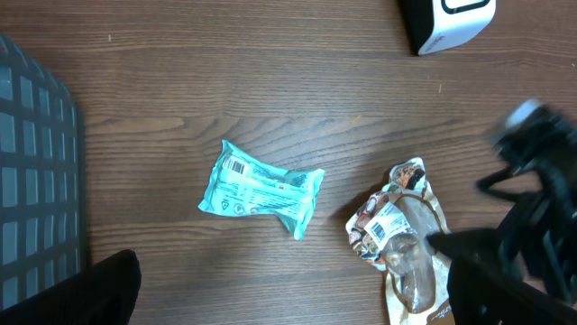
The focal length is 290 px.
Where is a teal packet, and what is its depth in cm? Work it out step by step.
Position in the image: (253, 189)
Opposite edges: (211, 174), (314, 206)
Apparent size = sqrt((314 - 211)^2 + (206 - 174)^2) = 108 px
True size ≈ 12.6 cm
Distance = focal length * true size / apparent size = 290 * 12.6 / 108 = 33.8 cm
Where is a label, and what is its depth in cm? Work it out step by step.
Position in the image: (388, 224)
Opposite edges: (371, 236), (402, 212)
Apparent size = sqrt((402 - 371)^2 + (236 - 212)^2) = 39 px
True size ≈ 4.4 cm
Distance = focal length * true size / apparent size = 290 * 4.4 / 39 = 32.7 cm
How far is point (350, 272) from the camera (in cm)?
36.9
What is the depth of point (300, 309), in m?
0.357
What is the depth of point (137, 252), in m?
0.332
